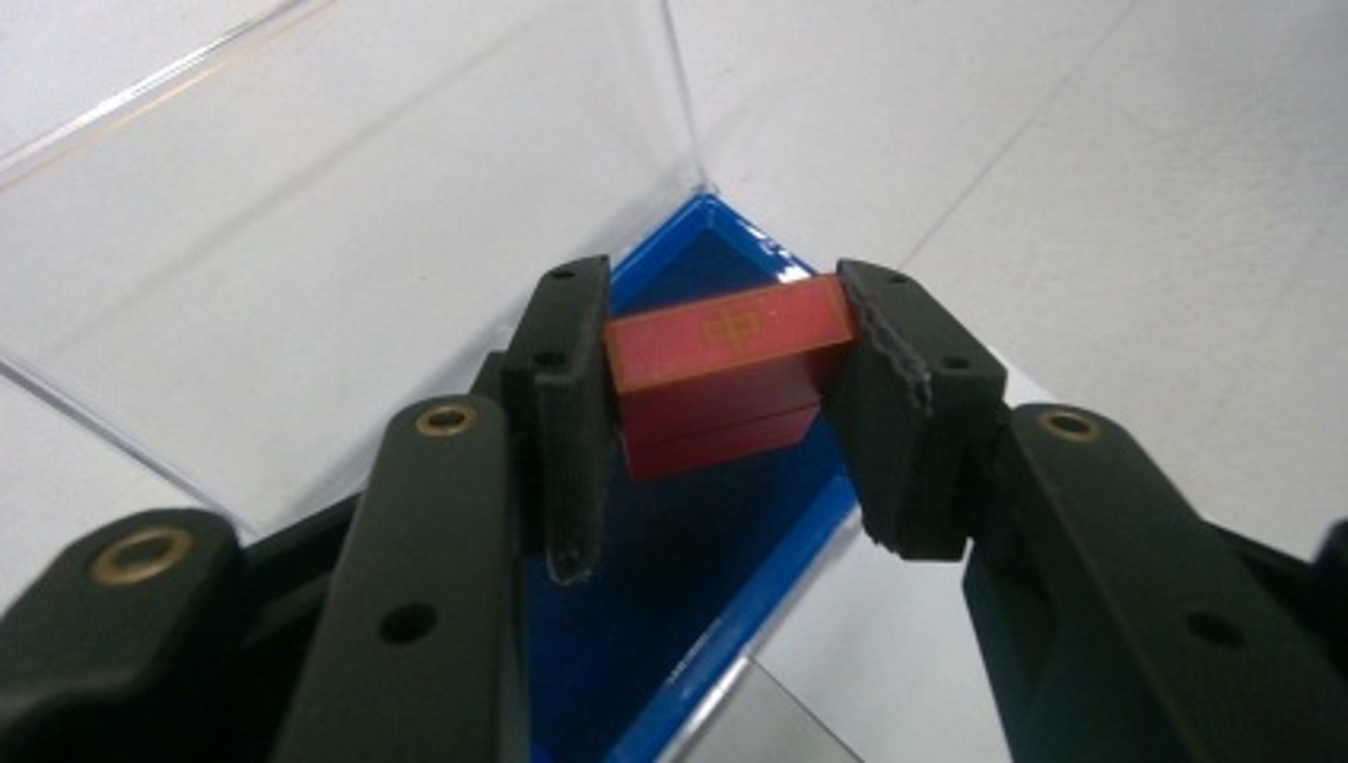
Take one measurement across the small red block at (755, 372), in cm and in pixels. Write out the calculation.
Real size: about 2.7 cm
Edges: (619, 402), (830, 356)
Size in pixels = sqrt((830 - 619)^2 + (402 - 356)^2) = 216 px
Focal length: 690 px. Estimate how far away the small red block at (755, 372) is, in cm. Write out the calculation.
Distance from the camera = focal length * real size / size in pixels = 690 * 2.7 / 216 = 8.6 cm
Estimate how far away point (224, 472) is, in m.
0.17
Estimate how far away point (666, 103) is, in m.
0.22
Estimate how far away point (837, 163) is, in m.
0.22
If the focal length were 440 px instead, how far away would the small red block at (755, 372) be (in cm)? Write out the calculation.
Distance from the camera = focal length * real size / size in pixels = 440 * 2.7 / 216 = 5.5 cm
